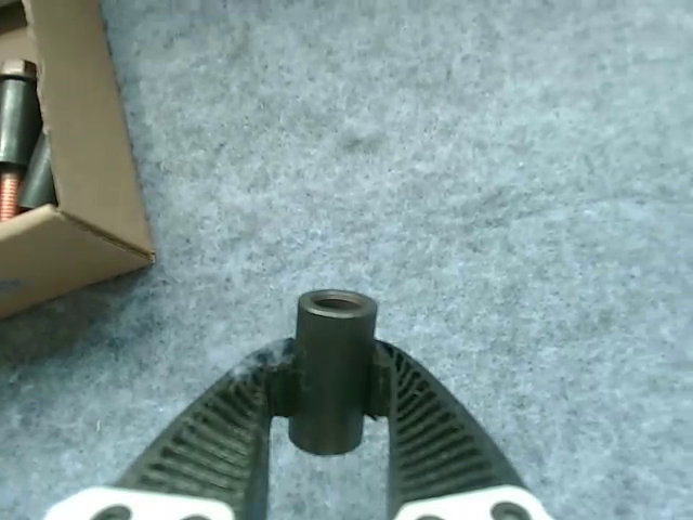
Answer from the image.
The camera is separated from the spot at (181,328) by 0.172 m.
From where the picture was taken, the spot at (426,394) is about 0.103 m away.
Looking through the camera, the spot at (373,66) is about 0.189 m away.
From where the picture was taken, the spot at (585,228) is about 0.165 m away.
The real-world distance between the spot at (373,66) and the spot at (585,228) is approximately 0.098 m.
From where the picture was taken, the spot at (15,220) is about 0.131 m away.
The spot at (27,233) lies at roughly 0.133 m from the camera.
